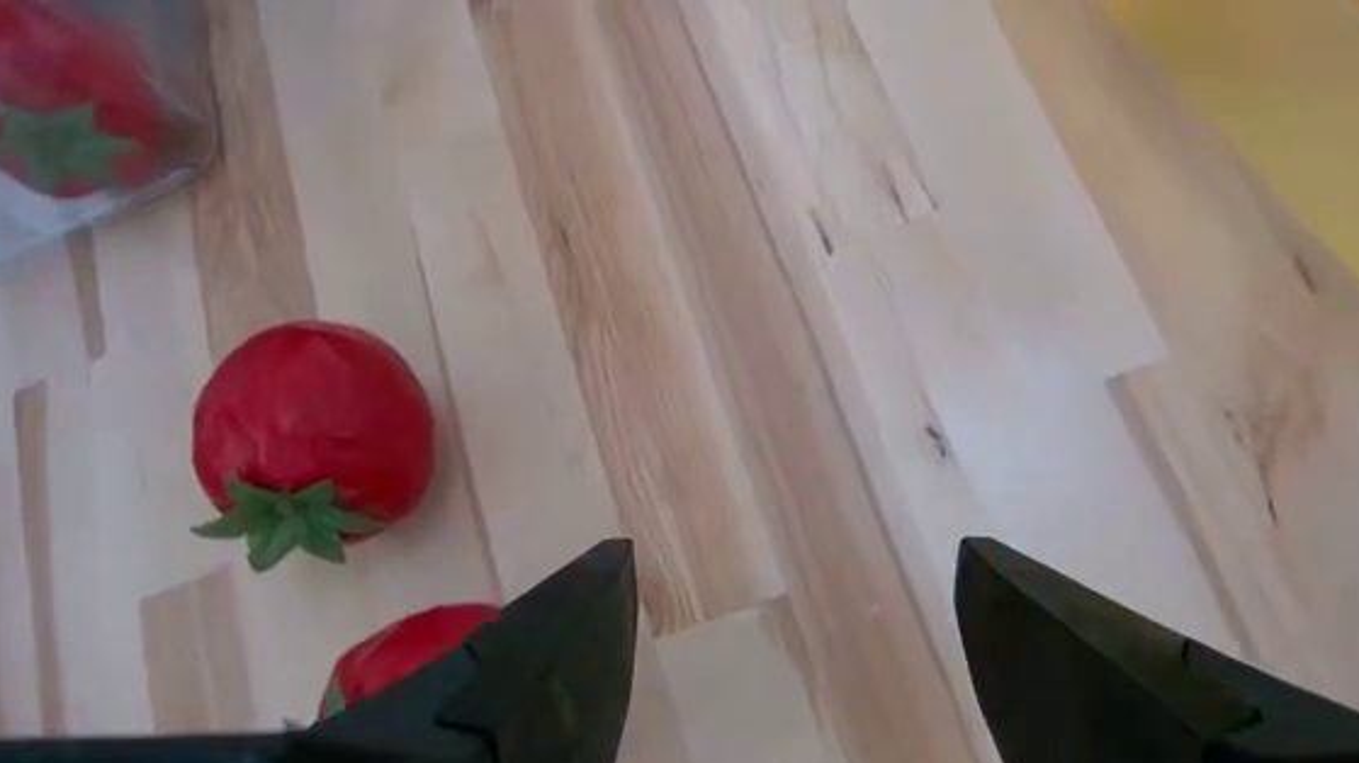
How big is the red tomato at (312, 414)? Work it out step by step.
True size ~ 6.8 cm
Opposite edges: (309, 321), (317, 554)
Size in pixels = sqrt((317 - 309)**2 + (554 - 321)**2) = 233 px
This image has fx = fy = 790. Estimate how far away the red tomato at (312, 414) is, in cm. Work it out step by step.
Depth = focal length * true size / size in pixels = 790 * 6.8 / 233 = 23.1 cm
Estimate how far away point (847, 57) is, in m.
0.275
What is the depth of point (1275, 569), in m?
0.215
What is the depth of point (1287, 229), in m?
0.234
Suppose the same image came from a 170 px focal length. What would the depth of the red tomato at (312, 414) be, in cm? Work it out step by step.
Depth = focal length * true size / size in pixels = 170 * 6.8 / 233 = 5.0 cm
